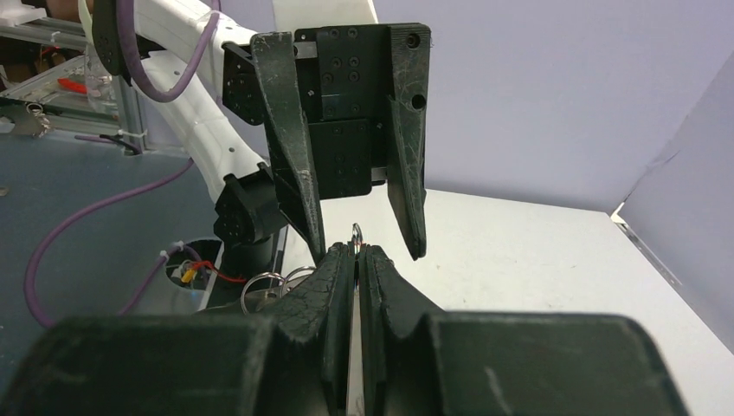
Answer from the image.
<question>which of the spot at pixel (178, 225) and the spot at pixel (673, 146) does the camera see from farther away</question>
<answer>The spot at pixel (673, 146).</answer>
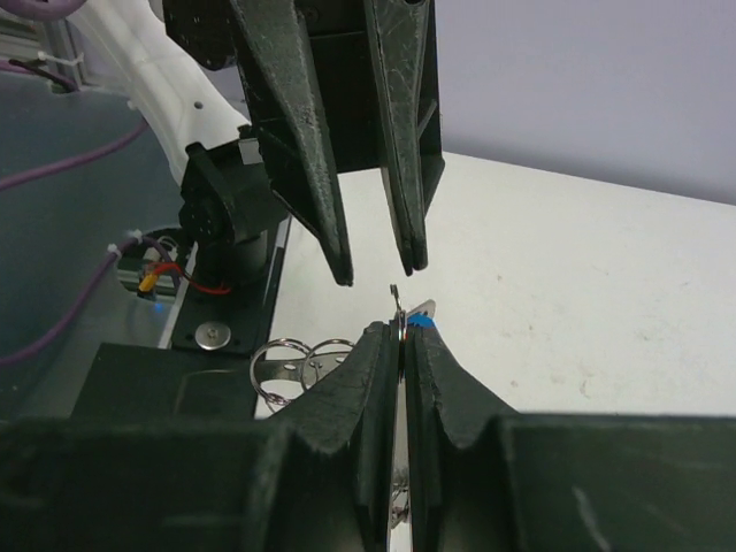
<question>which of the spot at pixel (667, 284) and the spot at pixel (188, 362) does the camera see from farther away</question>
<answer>The spot at pixel (667, 284).</answer>
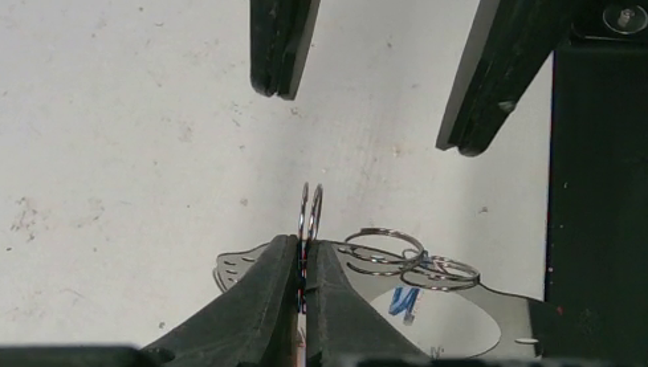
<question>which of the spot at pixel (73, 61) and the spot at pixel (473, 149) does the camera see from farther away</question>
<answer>The spot at pixel (73, 61).</answer>
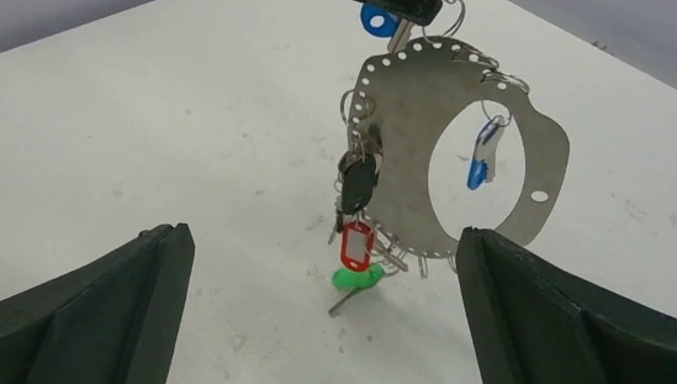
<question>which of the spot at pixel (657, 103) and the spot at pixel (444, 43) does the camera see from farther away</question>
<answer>The spot at pixel (657, 103).</answer>
